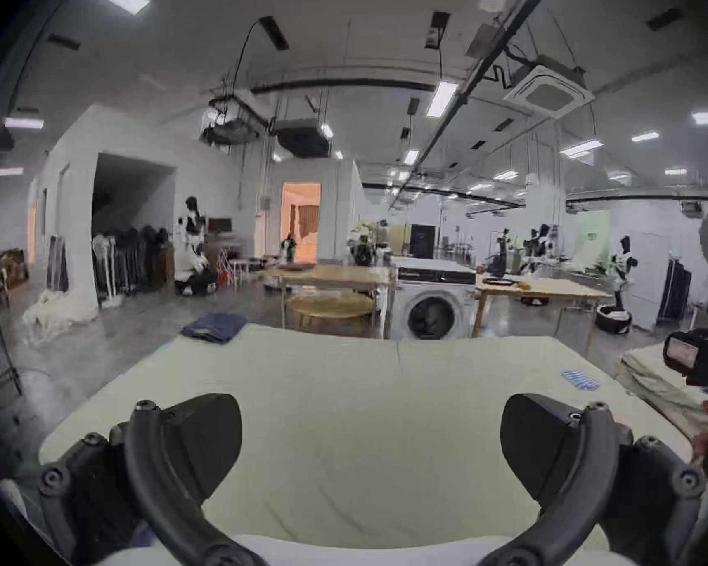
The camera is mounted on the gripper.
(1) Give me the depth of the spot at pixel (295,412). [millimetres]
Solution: 596 mm.
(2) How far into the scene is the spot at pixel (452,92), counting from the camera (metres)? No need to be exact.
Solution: 2.65 m.
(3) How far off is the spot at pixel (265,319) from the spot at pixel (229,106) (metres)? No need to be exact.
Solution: 5.13 m.
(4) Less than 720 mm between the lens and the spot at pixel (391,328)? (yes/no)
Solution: No.
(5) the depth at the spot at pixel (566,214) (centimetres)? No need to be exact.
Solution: 481 cm.
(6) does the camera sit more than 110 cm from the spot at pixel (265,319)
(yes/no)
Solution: Yes.
